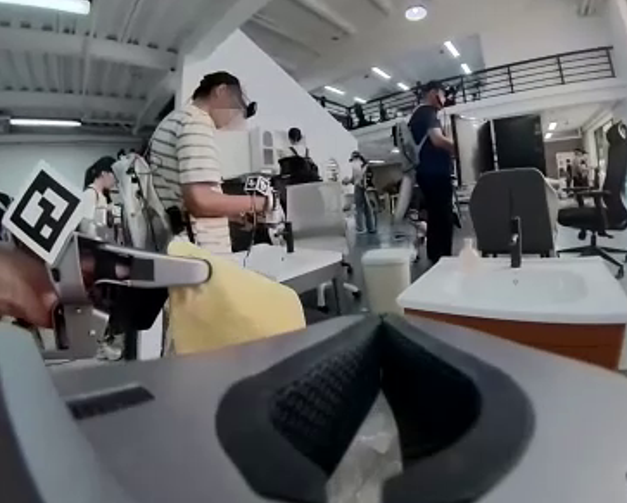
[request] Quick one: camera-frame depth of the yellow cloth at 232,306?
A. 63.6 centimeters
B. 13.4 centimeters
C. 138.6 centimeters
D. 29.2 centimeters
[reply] D
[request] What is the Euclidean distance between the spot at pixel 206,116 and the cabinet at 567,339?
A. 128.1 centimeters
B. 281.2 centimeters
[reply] A
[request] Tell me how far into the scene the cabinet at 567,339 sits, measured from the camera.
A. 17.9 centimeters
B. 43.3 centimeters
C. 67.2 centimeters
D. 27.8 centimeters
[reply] B
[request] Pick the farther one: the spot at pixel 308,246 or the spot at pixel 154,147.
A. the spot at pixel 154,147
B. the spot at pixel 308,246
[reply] B
